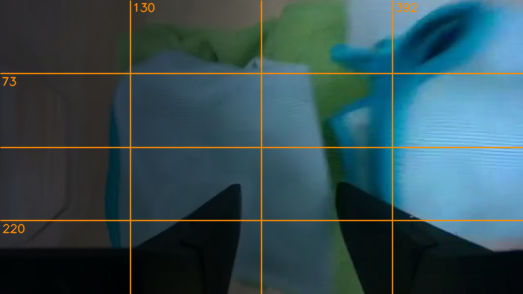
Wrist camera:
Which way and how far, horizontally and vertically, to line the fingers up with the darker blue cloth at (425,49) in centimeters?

4.5 to the right and 5.6 up

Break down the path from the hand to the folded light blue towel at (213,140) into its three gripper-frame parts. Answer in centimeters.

3.1 to the left, 2.0 up and 1.0 forward

